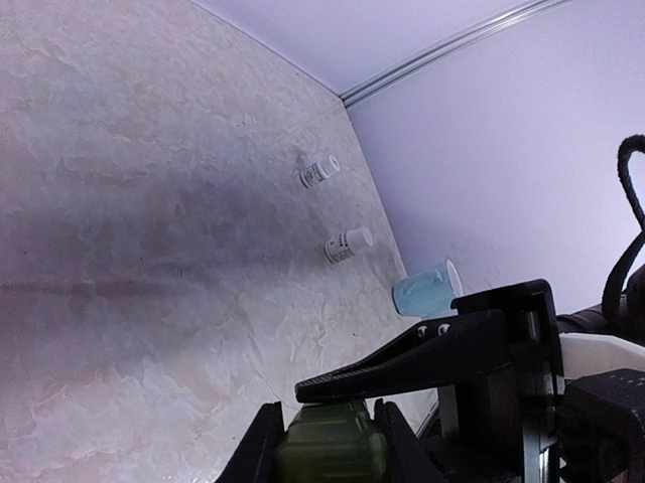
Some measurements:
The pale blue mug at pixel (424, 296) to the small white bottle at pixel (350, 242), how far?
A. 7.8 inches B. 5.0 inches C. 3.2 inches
A
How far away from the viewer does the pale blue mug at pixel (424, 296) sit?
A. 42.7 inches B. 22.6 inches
B
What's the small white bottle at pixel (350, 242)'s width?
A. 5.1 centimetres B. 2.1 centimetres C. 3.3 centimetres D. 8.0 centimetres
C
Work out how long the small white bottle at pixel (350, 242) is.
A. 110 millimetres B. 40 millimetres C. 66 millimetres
C
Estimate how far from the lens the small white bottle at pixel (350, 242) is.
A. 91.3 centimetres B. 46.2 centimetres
B
